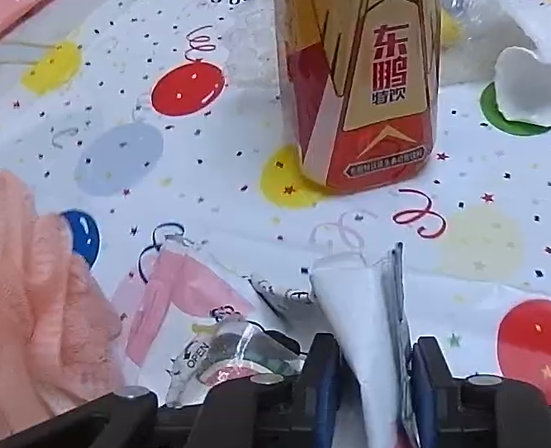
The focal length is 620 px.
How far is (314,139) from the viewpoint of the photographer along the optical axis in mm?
259

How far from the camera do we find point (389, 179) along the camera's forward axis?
277mm

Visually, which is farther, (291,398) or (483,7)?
(483,7)

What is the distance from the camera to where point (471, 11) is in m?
0.312

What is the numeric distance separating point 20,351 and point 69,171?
16.2cm

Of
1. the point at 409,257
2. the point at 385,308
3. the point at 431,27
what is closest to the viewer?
the point at 385,308

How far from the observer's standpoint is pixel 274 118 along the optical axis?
321mm

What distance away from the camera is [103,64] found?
376mm

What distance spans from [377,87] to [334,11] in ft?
0.123

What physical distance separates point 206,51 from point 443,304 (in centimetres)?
22.2

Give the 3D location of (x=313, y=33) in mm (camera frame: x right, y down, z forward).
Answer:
(13, -71, 224)

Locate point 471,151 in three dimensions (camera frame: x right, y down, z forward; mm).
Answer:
(95, -35, 290)

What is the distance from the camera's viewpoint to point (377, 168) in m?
0.269

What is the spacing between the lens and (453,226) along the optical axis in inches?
10.25

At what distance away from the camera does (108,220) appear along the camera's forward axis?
0.284 metres

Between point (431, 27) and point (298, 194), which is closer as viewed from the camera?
point (431, 27)

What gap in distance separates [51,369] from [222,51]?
241mm
